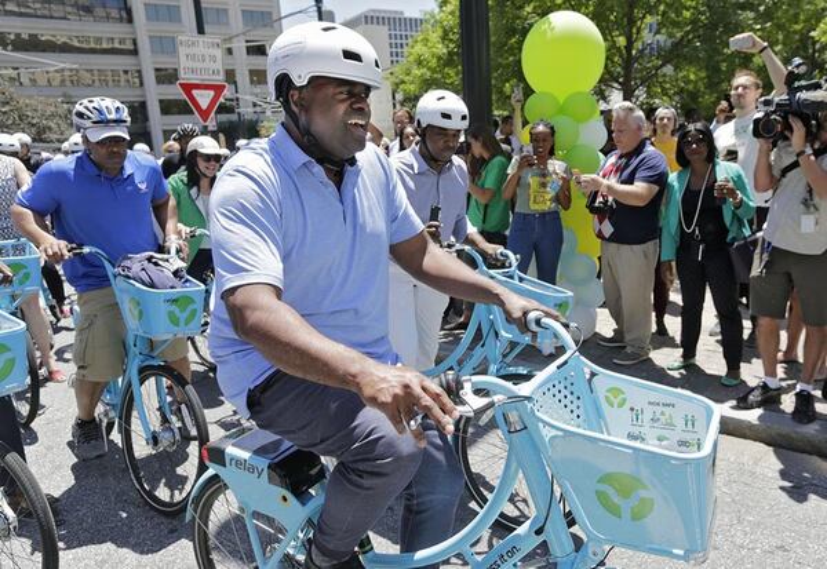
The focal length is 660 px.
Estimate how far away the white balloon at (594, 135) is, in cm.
600.8
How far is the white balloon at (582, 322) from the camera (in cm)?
600.4
